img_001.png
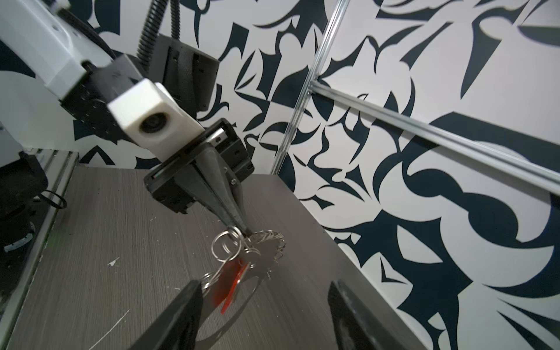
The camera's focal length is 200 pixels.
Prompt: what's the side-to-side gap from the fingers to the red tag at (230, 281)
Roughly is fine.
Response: Left by 27 millimetres.

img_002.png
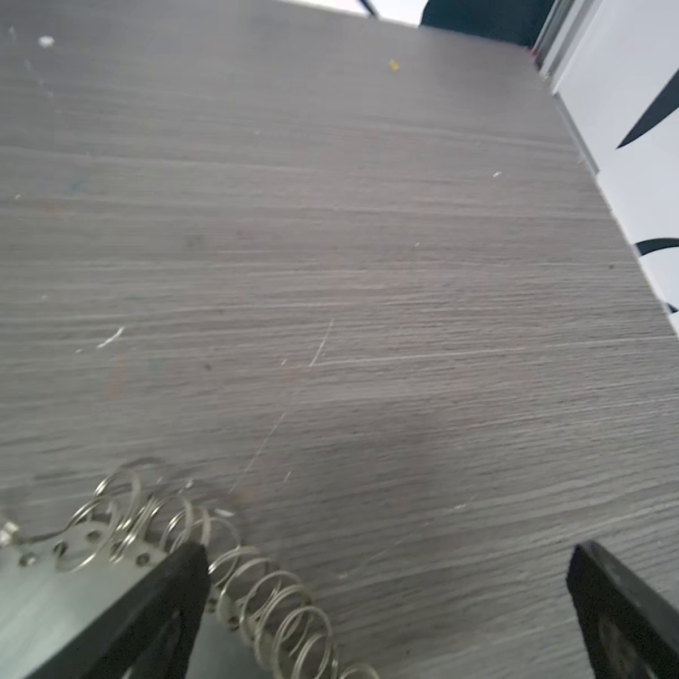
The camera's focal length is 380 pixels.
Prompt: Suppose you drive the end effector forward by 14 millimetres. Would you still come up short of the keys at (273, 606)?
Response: Yes.

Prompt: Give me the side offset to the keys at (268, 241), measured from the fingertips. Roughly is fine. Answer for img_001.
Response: Right by 3 millimetres.

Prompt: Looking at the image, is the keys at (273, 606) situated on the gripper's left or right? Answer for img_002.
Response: Left.

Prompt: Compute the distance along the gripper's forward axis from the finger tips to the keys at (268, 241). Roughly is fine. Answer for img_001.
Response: 63 millimetres.

